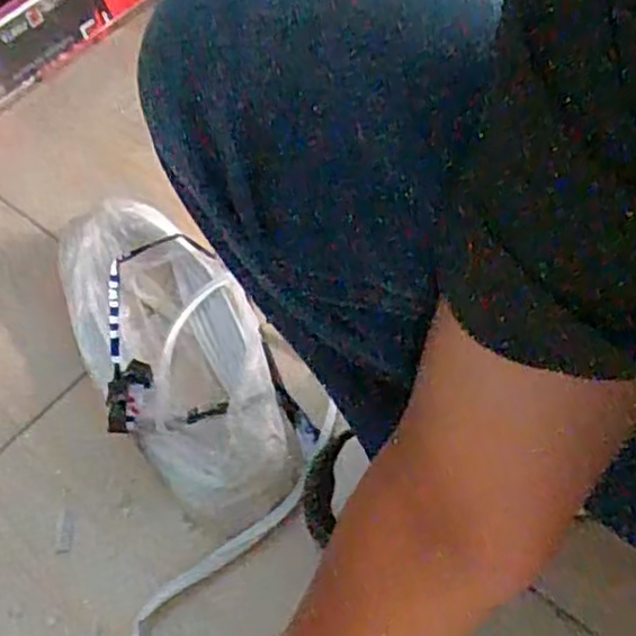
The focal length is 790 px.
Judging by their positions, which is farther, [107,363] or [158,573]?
[107,363]

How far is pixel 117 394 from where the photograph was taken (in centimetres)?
68.9

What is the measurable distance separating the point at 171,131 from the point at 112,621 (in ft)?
1.42

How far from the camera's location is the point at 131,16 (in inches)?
40.21

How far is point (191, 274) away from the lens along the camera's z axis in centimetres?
78.5

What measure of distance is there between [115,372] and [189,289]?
116 mm

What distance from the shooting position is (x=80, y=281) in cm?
79.4

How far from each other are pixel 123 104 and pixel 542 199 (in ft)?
2.53

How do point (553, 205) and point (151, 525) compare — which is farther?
point (151, 525)

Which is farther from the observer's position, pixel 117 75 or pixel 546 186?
pixel 117 75

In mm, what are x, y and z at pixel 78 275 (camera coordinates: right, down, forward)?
(-239, -43, 794)

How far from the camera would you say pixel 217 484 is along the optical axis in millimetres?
645

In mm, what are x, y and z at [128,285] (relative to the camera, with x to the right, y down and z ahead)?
(-185, -32, 780)

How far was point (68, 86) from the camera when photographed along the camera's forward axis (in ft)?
3.30

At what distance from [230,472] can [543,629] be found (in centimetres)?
26.4

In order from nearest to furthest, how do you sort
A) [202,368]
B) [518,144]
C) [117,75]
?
[518,144] < [202,368] < [117,75]

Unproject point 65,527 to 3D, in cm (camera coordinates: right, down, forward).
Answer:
(-21.7, 18.1, 68.6)

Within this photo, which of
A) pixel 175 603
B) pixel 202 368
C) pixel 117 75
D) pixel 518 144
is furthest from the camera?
pixel 117 75

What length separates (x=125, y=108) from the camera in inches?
39.89

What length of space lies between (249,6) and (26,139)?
753mm

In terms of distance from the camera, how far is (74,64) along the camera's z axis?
3.295 feet

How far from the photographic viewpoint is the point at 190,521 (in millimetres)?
666

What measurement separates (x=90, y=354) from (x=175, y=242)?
0.443ft
